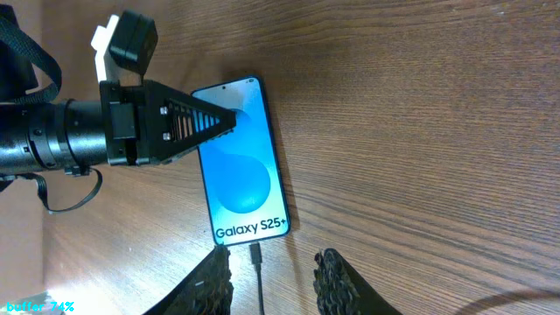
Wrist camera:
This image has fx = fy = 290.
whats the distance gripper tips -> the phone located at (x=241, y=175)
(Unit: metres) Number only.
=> 0.187
